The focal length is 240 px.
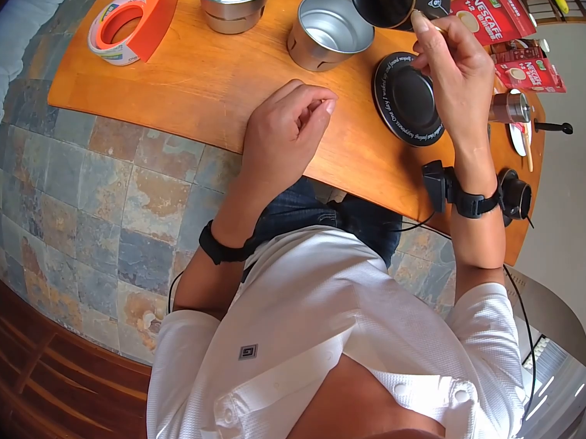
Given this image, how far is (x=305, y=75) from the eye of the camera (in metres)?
0.25

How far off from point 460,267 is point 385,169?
0.631 ft

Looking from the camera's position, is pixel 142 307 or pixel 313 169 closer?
pixel 313 169

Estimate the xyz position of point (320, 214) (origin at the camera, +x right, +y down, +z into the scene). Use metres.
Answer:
(0.060, -0.010, 0.509)

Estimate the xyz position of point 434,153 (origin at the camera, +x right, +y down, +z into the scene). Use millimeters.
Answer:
(218, -103, 309)

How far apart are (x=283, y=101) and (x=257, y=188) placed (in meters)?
0.09

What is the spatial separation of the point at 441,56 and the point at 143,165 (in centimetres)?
111.2

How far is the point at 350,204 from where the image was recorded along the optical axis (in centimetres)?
56.7

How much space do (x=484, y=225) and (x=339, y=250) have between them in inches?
9.18

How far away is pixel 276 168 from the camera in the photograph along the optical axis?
0.22 metres

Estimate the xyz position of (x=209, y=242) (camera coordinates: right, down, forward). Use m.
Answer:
(-0.099, 0.027, 0.269)

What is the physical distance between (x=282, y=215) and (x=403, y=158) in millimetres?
280

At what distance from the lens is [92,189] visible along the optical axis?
858mm

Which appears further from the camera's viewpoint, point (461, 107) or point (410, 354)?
point (410, 354)

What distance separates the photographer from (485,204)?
196 mm

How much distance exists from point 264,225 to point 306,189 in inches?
5.57

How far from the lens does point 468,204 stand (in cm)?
20.8

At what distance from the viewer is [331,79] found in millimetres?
260

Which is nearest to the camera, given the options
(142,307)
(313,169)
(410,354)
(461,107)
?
(461,107)

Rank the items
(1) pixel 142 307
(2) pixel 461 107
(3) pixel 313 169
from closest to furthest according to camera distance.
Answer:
(2) pixel 461 107 < (3) pixel 313 169 < (1) pixel 142 307

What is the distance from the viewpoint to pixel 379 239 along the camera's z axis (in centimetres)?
53.8

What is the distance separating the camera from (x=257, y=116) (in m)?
0.20
